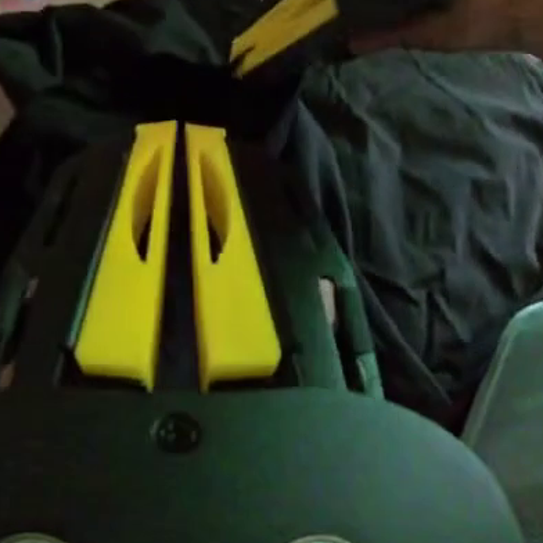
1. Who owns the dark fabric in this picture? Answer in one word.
Unknown
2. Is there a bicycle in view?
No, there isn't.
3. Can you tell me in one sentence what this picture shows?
A dark gripper with two yellow fingers is held over crumpled dark fabric, with a smooth greenish surface at the lower right.
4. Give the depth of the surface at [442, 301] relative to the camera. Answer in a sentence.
The surface at [442, 301] sits about 42.2 centimetres away.
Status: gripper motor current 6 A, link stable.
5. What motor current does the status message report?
6 A
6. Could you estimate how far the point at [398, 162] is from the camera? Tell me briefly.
43.5 centimetres or so.
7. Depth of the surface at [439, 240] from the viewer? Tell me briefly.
42.7 centimetres.
